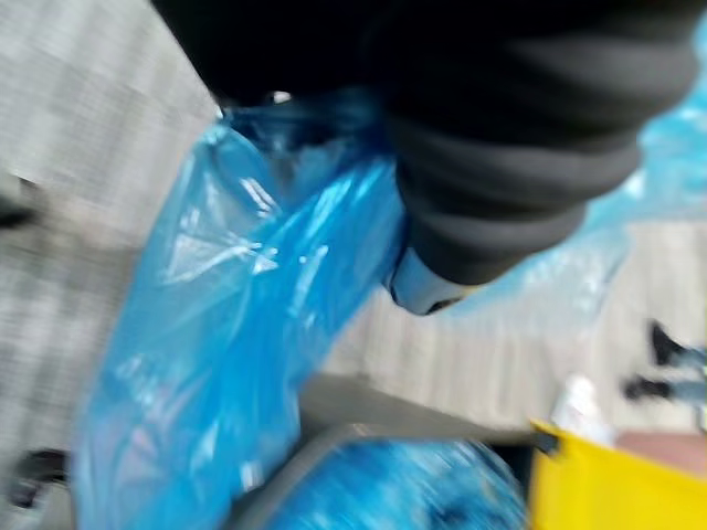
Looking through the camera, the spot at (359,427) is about 197 millimetres away.
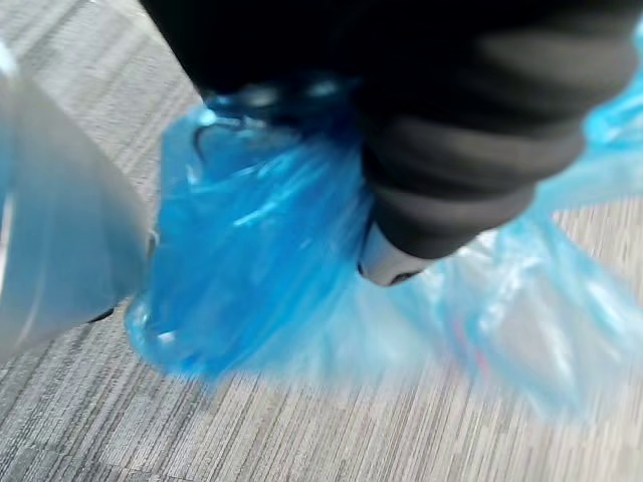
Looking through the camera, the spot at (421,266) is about 80 millimetres away.
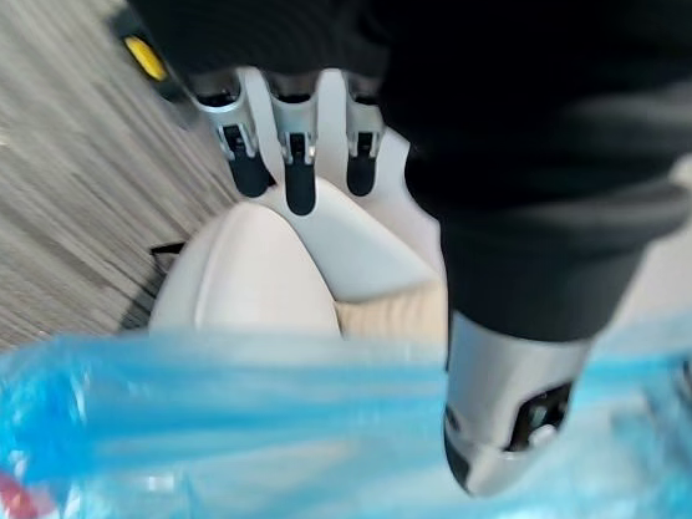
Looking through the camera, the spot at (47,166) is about 832 millimetres away.
